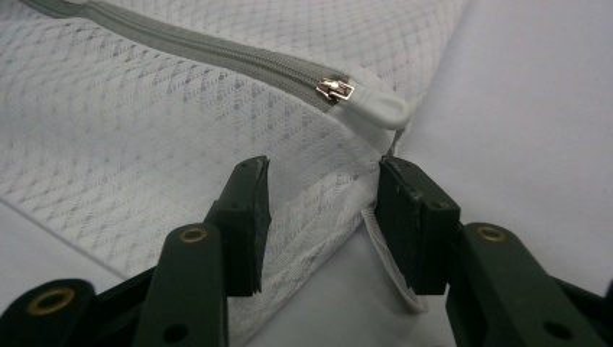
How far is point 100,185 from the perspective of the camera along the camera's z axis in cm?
10.4

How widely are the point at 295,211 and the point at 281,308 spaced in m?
0.03

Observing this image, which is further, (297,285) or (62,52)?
(62,52)

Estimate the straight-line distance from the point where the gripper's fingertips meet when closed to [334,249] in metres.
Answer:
0.03

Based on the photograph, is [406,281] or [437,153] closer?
[406,281]

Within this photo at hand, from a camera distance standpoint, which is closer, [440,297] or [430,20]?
[440,297]

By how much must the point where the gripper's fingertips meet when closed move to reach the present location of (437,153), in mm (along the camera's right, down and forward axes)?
(41, -14, 7)

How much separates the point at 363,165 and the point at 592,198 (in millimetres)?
85

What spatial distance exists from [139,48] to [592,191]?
0.578 ft

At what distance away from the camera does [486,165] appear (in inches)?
4.61

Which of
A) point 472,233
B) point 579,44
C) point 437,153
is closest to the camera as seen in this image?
point 472,233

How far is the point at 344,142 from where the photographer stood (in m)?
0.10

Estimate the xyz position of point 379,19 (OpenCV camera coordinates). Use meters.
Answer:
(0.033, -0.070, 0.142)

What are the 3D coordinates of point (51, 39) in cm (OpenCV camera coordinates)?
(-11.3, -5.9, 13.8)

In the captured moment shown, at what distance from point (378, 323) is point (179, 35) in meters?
0.12

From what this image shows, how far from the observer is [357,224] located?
9.3 cm

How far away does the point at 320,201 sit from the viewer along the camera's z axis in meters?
0.09

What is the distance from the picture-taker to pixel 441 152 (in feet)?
0.39

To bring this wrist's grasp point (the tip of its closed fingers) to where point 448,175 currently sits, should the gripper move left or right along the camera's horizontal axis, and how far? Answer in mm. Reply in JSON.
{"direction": "right", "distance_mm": 44}

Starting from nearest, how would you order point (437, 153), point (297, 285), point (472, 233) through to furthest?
point (472, 233), point (297, 285), point (437, 153)

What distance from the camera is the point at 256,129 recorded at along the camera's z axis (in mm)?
100

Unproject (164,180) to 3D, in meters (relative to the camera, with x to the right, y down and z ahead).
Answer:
(-0.047, 0.002, 0.105)

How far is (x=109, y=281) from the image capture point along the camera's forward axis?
0.286 feet

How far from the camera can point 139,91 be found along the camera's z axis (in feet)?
0.37

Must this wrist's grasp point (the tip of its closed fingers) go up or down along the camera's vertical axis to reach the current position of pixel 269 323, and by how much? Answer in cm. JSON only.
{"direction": "down", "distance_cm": 3.4}

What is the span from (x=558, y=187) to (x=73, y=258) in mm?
170

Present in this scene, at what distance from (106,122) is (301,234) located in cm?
8.1
